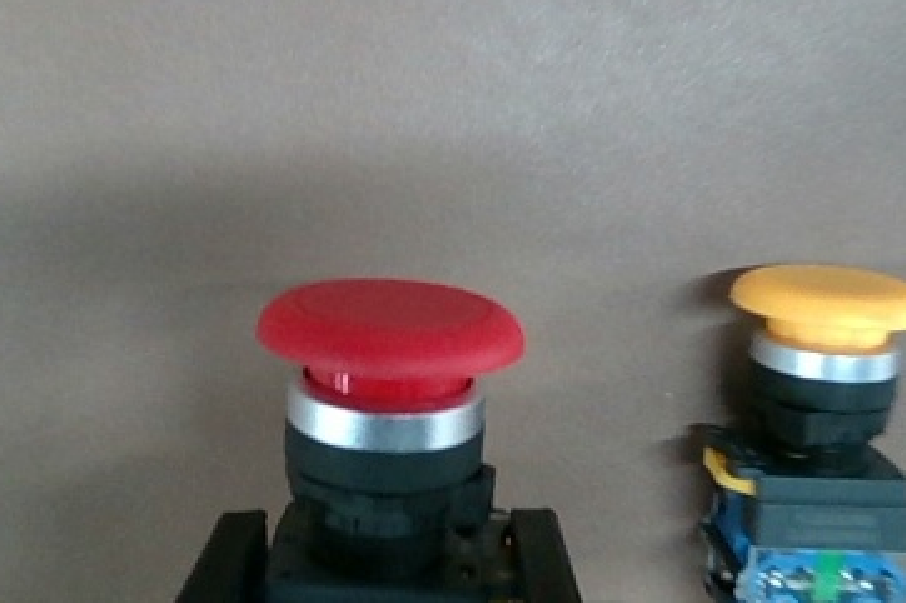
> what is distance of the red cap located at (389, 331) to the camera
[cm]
Maybe 13.3 cm.
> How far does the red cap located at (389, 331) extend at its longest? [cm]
3.6 cm, roughly.
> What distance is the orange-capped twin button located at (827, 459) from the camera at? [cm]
Maybe 19.4 cm.
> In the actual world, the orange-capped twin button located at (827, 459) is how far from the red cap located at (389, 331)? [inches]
Straight line: 4.3 in.
